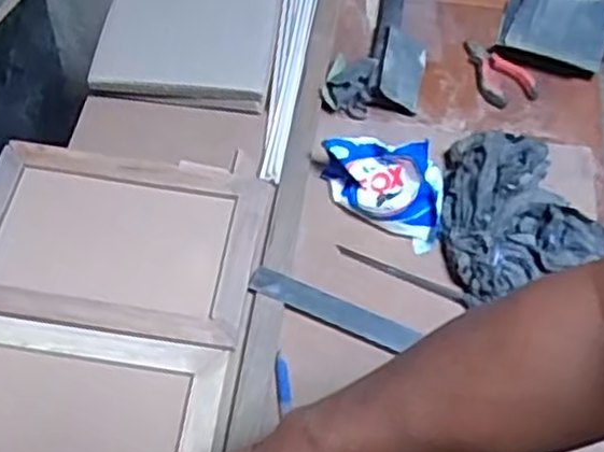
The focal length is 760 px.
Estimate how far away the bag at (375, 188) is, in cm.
80.4
